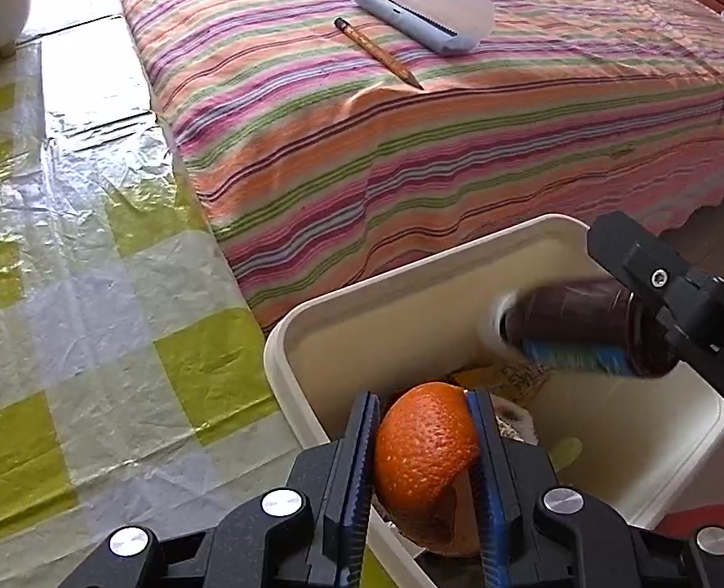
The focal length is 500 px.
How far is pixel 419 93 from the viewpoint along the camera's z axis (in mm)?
375

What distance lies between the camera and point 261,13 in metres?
0.45

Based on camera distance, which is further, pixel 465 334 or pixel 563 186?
pixel 563 186

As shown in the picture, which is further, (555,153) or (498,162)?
(555,153)

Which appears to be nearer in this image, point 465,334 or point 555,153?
point 465,334

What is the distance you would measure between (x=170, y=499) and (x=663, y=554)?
163mm

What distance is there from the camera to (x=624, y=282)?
13.8 centimetres

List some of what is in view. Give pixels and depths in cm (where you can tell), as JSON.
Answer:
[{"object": "orange peel", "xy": [428, 458], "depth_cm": 9.5}, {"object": "pencil", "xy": [379, 51], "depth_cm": 40.7}, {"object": "blue case", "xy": [424, 13], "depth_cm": 46.1}, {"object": "cream bin", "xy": [293, 356], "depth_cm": 21.5}, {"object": "bottle", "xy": [587, 327]}, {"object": "striped bed", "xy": [456, 95], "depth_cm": 39.2}]

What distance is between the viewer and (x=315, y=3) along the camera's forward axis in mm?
484

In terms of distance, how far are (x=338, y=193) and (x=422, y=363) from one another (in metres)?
0.14

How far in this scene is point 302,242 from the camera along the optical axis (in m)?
0.36

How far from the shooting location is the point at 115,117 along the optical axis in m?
0.32

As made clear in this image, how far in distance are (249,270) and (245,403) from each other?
6.03 inches

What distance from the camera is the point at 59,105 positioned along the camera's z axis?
0.33m

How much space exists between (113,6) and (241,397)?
0.52 meters

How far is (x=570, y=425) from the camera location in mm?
330

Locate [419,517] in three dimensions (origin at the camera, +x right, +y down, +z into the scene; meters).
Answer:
(0.011, 0.045, 0.094)

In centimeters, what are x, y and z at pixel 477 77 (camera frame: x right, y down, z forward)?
(10.1, -19.7, 41.8)
